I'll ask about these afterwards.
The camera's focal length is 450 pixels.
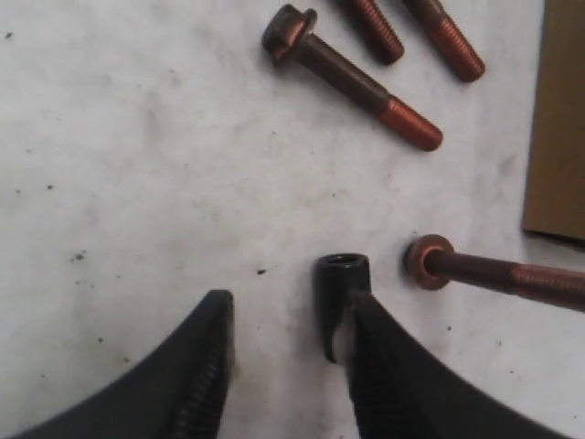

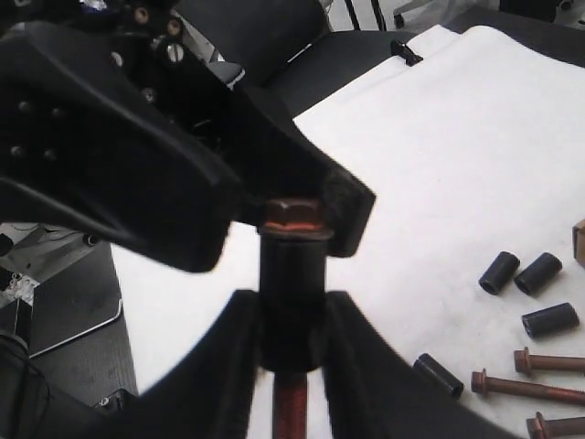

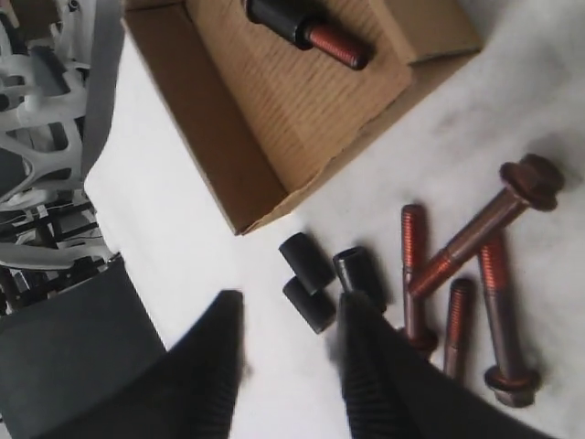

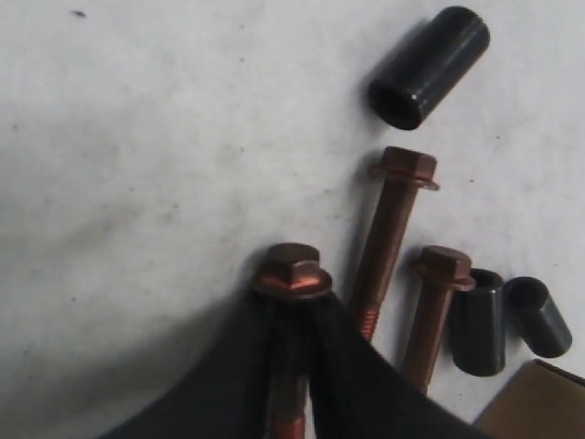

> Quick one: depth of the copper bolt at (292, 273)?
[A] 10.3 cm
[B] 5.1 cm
[A]
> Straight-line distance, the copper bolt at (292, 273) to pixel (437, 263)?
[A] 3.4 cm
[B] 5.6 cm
[B]
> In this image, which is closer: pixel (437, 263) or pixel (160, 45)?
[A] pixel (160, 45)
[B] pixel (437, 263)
[A]
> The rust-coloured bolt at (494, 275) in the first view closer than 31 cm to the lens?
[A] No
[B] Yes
[B]
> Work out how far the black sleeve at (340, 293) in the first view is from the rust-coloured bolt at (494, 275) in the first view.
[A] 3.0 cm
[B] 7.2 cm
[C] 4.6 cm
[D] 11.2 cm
[C]
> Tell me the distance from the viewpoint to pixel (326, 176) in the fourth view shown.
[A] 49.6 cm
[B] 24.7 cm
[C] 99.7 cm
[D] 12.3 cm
[D]
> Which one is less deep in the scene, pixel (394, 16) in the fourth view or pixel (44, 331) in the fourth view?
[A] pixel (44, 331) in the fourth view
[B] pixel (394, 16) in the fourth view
[A]
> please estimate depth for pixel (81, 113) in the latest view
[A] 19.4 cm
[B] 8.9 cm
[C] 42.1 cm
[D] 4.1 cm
[B]
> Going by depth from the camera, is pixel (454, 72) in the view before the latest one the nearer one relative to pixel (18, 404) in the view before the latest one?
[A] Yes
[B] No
[A]
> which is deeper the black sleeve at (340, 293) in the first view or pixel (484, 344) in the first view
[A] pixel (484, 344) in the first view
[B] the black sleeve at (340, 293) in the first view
[A]
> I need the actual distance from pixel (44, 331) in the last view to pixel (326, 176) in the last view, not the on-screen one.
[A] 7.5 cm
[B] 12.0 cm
[A]
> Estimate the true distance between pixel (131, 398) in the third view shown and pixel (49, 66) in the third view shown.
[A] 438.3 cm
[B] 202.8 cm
[B]
